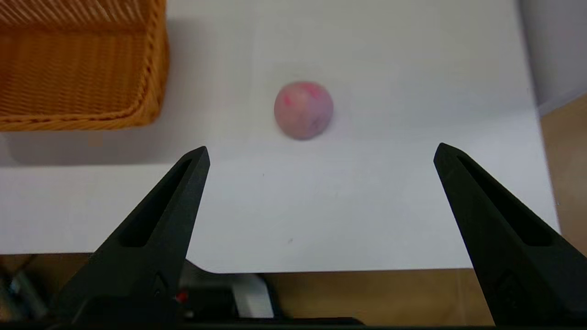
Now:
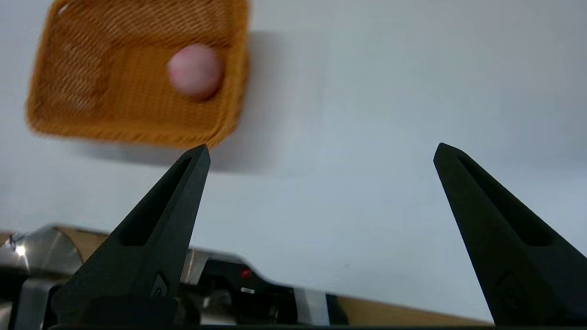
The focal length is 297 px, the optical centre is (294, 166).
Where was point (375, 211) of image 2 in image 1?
[311, 184]
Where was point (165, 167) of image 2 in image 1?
[73, 165]
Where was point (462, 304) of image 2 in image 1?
[399, 258]
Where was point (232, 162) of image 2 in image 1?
[156, 153]
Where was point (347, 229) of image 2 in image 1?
[285, 206]
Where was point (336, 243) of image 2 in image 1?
[275, 220]
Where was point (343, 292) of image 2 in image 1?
[287, 269]
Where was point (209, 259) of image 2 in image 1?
hidden
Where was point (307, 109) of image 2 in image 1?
[234, 92]
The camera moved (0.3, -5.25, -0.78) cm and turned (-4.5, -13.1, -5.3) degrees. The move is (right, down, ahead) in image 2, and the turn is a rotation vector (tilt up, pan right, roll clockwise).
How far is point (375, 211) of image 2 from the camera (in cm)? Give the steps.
Match in image 1: (311, 184)
Lens distortion: small
Without the rotation = (311, 184) rotated by (4.5, 13.1, 5.3) degrees = (380, 166)
Parallax in y = 166 - 211 = -45 px
Pixels from centre = 166 - 166 = 0 px
Depth = (focal length * move down - pixels from centre * move ahead) / parallax = (297 * (-5.25) - 0 * (-0.78)) / (-45) = (-1559.25 - 0) / (-45) = -1559.25 / (-45) = 34.6 cm
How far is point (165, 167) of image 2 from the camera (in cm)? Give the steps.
Match in image 1: (73, 165)
Lens distortion: small
Without the rotation = (73, 165) rotated by (4.5, 13.1, 5.3) degrees = (165, 128)
Parallax in y = 128 - 167 = -39 px
Pixels from centre = 128 - 166 = -38 px
Depth = (focal length * move down - pixels from centre * move ahead) / parallax = (297 * (-5.25) - (-38) * (-0.78)) / (-39) = (-1559.25 - 29.64) / (-39) = -1588.89 / (-39) = 40.7 cm
